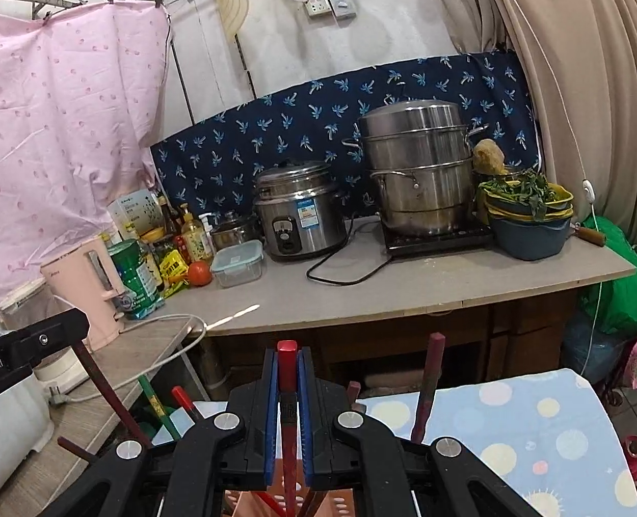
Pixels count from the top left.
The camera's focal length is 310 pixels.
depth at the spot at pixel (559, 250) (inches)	23.5
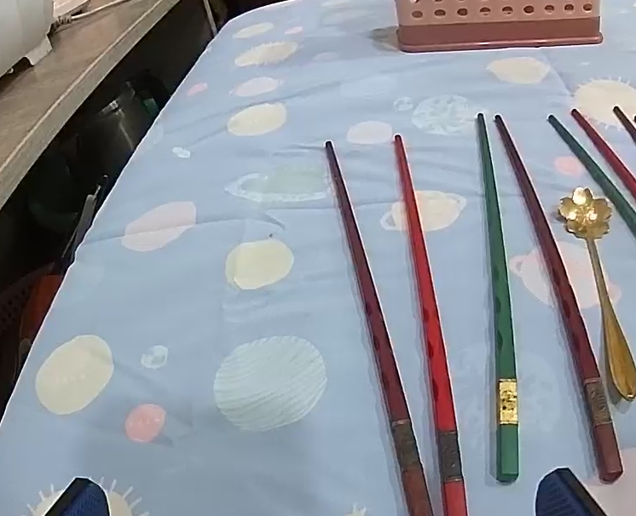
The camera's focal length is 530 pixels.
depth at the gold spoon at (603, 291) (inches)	8.2
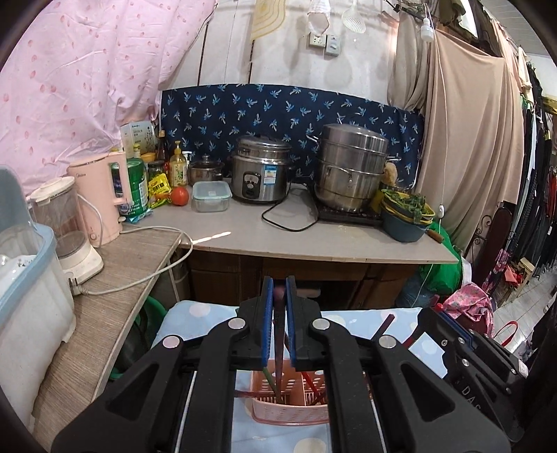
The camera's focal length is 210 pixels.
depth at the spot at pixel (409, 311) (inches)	18.3
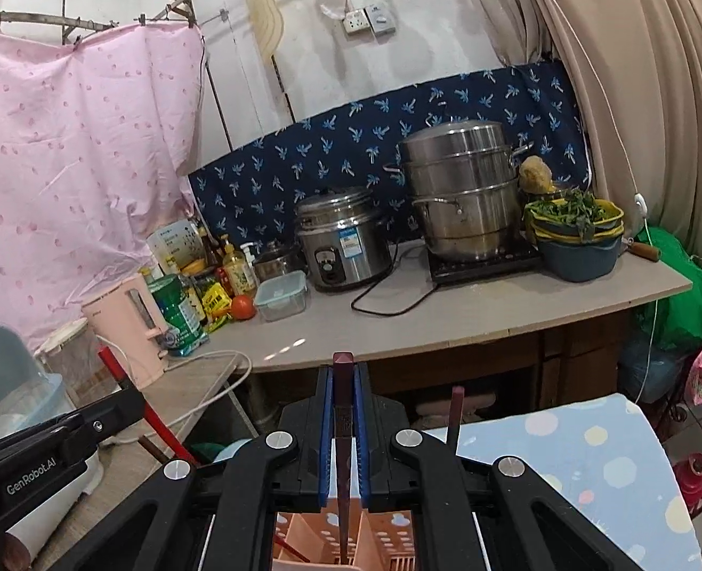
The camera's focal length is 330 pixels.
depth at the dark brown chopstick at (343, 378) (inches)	4.5
